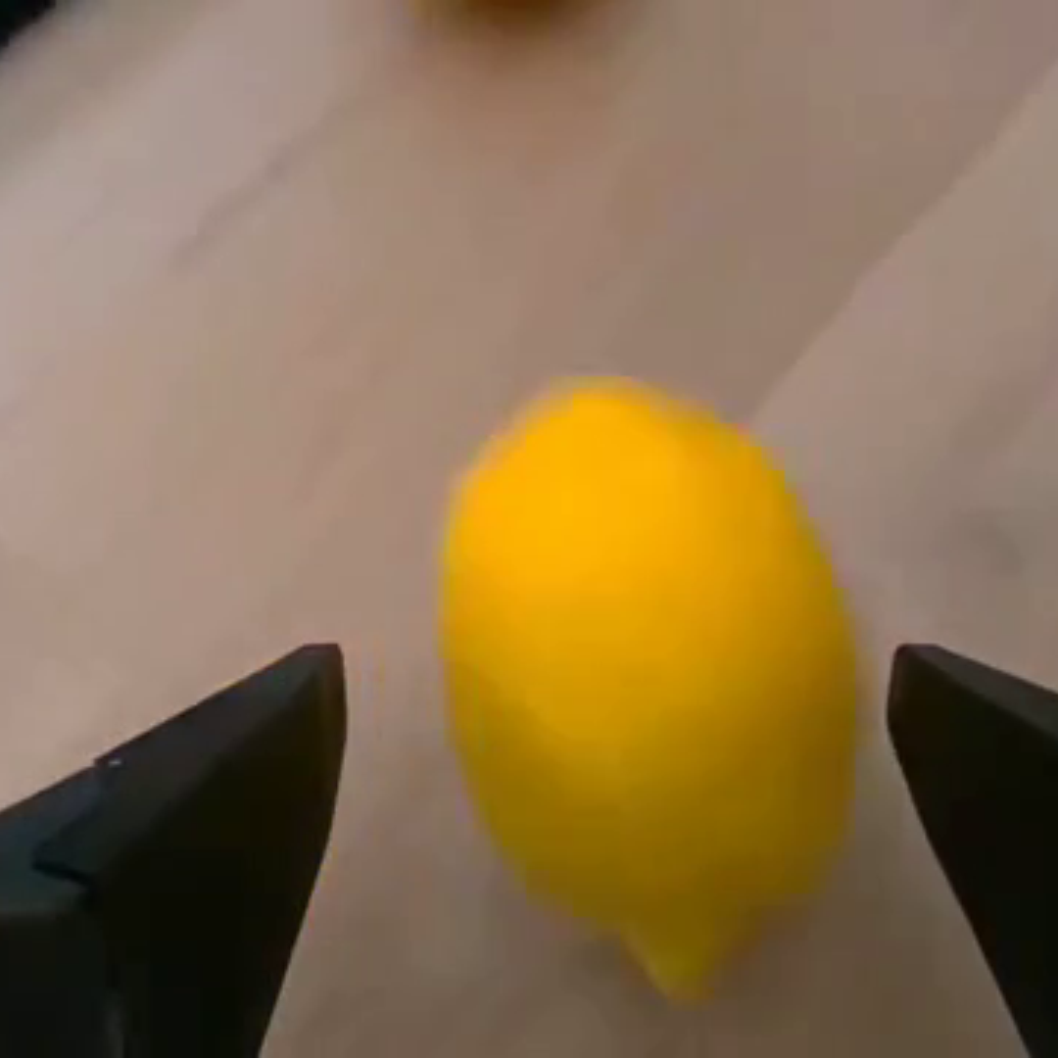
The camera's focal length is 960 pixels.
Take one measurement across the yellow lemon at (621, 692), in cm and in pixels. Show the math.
Real size ≈ 4.8 cm
Edges: (487, 820), (807, 517)
Size in pixels = √((807 − 487)² + (820 − 517)²) = 441 px
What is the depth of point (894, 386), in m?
0.149
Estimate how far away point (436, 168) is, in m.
0.165
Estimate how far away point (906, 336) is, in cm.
15.2
